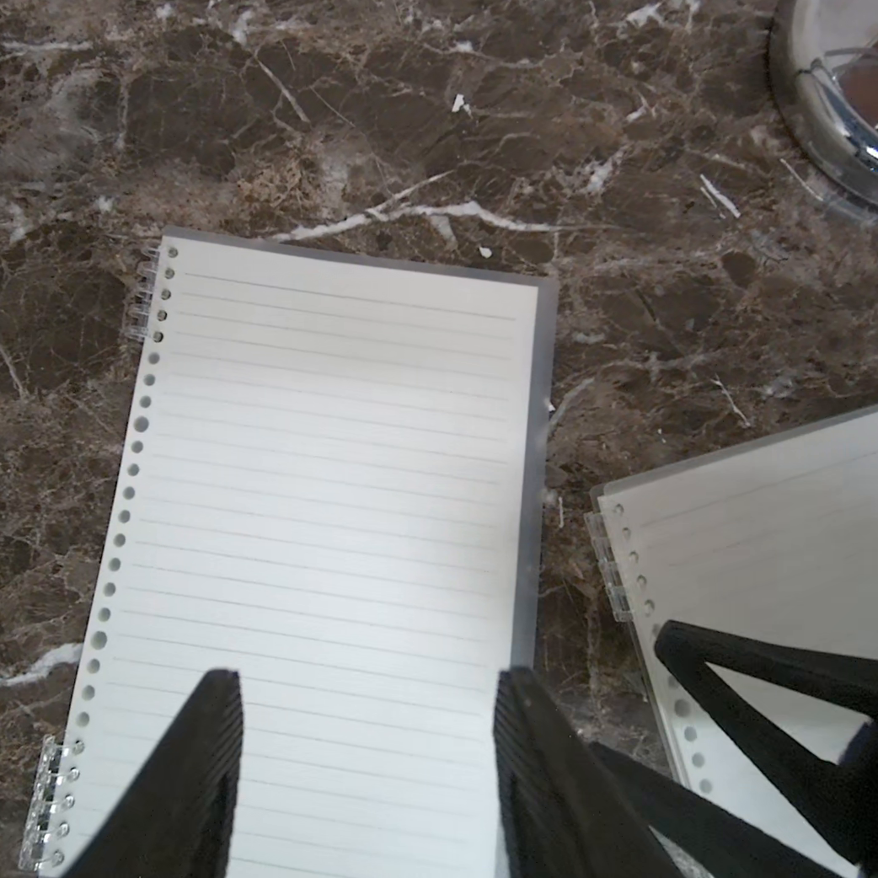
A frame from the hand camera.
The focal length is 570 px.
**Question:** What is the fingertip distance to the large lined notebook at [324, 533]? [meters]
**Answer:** About 0.157 m straight-line.

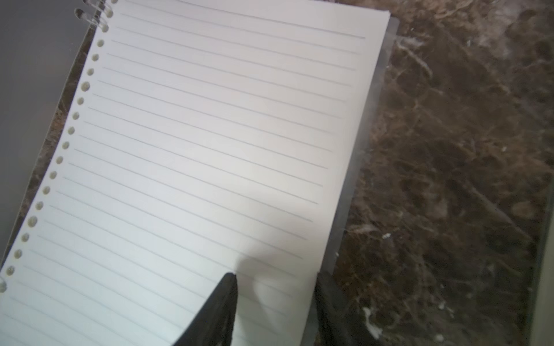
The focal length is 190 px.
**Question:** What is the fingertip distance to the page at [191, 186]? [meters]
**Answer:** About 0.066 m straight-line.

